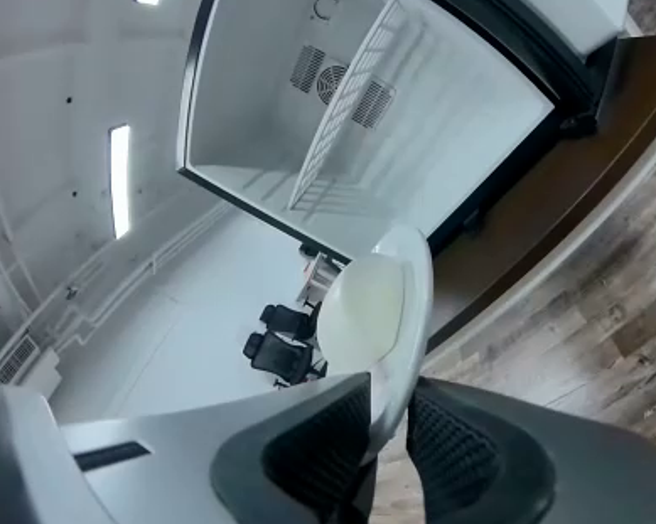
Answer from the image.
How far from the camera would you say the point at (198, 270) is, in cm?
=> 435.9 cm
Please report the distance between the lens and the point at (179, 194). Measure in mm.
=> 4873 mm
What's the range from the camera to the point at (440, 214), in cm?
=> 35.1 cm
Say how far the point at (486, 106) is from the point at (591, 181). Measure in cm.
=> 27.4 cm
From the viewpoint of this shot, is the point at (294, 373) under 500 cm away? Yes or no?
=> yes
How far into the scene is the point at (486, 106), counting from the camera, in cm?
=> 34.9 cm
